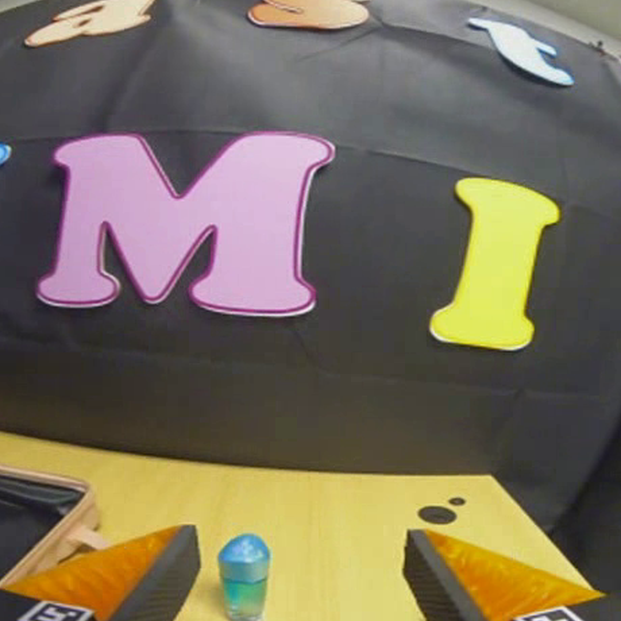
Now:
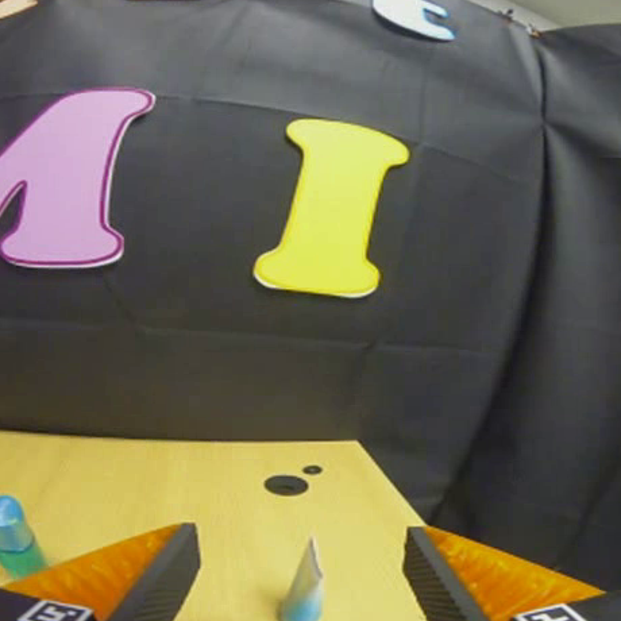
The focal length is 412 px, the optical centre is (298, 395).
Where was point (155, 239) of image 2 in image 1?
[342, 291]
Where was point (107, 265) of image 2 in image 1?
[298, 315]
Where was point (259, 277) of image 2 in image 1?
[435, 331]
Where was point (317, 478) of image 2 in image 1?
[462, 509]
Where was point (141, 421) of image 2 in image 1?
[311, 456]
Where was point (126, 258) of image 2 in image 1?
[316, 309]
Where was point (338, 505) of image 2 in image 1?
[479, 533]
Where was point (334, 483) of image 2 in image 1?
[474, 514]
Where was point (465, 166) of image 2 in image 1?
[602, 221]
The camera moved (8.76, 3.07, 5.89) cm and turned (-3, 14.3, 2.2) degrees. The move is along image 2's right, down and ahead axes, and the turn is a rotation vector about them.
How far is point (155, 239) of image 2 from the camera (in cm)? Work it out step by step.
In image 1: (342, 291)
Lens distortion: too large to triangulate
Depth ≈ 39.9 cm
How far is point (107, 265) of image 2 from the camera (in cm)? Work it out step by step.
In image 1: (298, 315)
Lens distortion: too large to triangulate
Depth ≈ 40.0 cm
